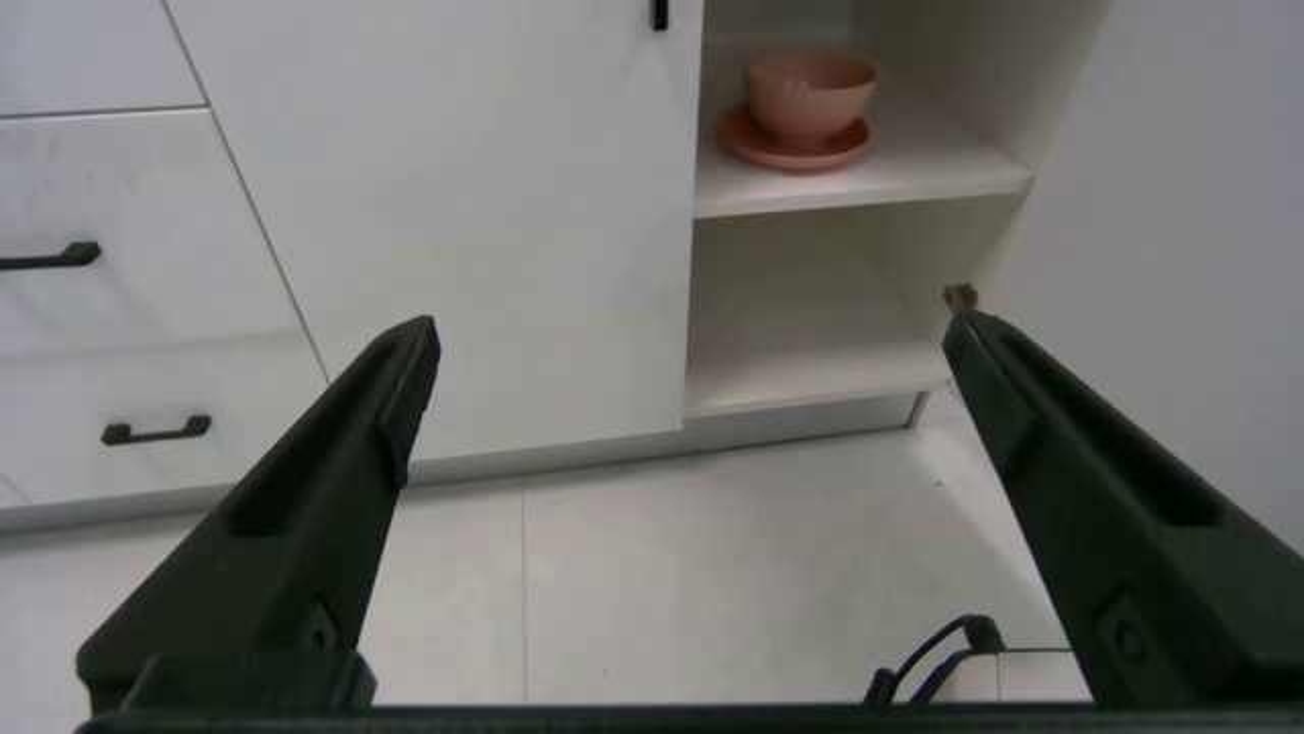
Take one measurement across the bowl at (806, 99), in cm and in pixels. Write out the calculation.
True span: about 12.7 cm
Endpoints: (746, 99), (868, 99)
Span in pixels = 868 - 746 = 122 px
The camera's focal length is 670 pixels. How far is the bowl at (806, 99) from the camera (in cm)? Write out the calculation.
Distance = focal length * true span / span in pixels = 670 * 12.7 / 122 = 69.7 cm
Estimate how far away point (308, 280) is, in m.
0.616
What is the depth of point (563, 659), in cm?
72.3
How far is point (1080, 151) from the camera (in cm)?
64.1
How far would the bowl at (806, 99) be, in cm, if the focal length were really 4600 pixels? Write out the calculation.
Distance = focal length * true span / span in pixels = 4600 * 12.7 / 122 = 478.9 cm
